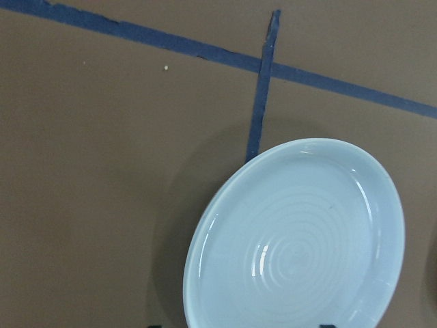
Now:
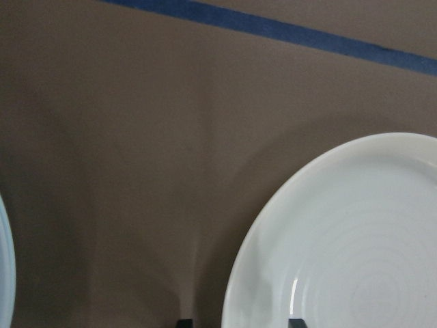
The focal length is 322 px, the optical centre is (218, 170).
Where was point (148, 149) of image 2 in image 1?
[422, 184]
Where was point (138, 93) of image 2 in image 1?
[421, 156]
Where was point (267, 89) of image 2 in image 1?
out of view
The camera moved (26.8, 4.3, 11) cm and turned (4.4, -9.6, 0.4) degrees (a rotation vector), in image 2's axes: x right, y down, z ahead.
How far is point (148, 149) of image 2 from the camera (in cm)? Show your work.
Match in image 1: (422, 184)
Lens distortion: small
With the camera's turn undone = (422, 184) rotated by (-4.4, 9.6, -0.4) degrees = (510, 211)
Shift in x = 510 − 148 = 362 px
Pixels from centre = 510 − 218 = 292 px
Depth = (focal length × move right − pixels from centre × move ahead) / shift = (322 × 26.8 − 292 × 11) / 362 = (8629.6 − 3212) / 362 = 5417.6 / 362 = 15.0 cm
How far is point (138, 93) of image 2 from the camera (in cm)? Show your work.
Match in image 1: (421, 156)
Lens distortion: small
With the camera's turn undone = (421, 156) rotated by (-4.4, 9.6, -0.4) degrees = (506, 179)
Shift in x = 506 − 138 = 368 px
Pixels from centre = 506 − 218 = 288 px
Depth = (focal length × move right − pixels from centre × move ahead) / shift = (322 × 26.8 − 288 × 11) / 368 = (8629.6 − 3168) / 368 = 5461.6 / 368 = 14.8 cm
